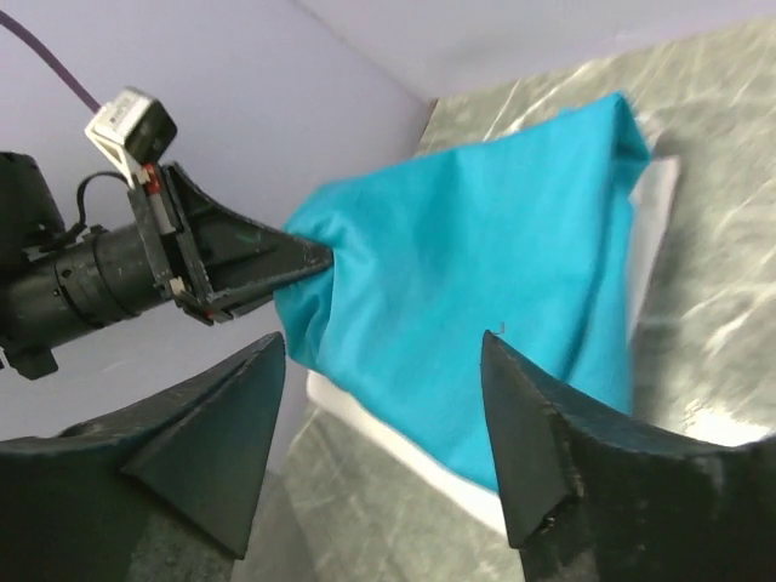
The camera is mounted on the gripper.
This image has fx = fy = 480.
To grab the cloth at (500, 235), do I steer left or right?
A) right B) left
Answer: A
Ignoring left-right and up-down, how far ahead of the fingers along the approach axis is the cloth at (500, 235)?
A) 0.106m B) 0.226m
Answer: A
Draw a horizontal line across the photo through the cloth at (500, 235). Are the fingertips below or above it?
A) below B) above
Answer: A
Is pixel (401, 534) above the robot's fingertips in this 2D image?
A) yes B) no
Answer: B
